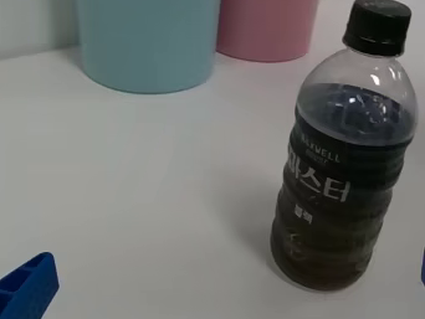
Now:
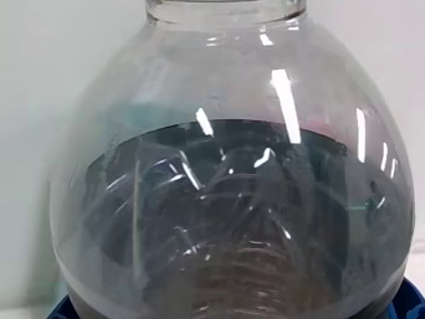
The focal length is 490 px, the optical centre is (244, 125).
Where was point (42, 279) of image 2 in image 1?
[65, 24]
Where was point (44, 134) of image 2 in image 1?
out of view
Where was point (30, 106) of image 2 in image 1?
out of view
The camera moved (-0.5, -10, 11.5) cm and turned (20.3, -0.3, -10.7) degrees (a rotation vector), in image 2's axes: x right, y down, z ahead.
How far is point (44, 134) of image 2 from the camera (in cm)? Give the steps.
Same point in image 1: out of view, so can't triangulate
Depth ~ 42.3 cm
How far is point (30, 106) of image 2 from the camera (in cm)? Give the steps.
Same point in image 1: out of view, so can't triangulate
Depth ~ 40.9 cm
